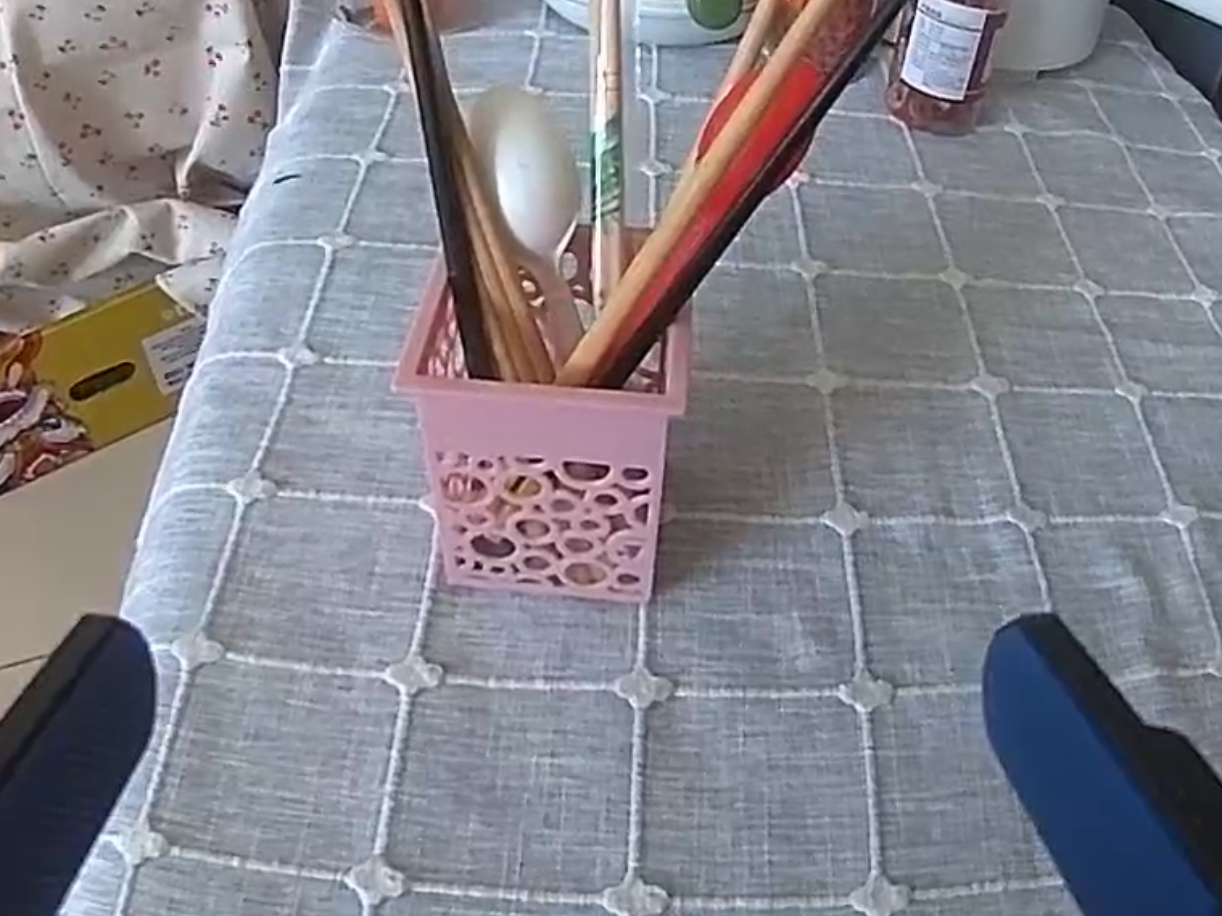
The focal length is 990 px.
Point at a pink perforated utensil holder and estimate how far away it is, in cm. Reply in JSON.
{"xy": [541, 477], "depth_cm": 27.7}
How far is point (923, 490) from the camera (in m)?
0.350
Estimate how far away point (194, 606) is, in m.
0.308
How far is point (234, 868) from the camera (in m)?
0.244
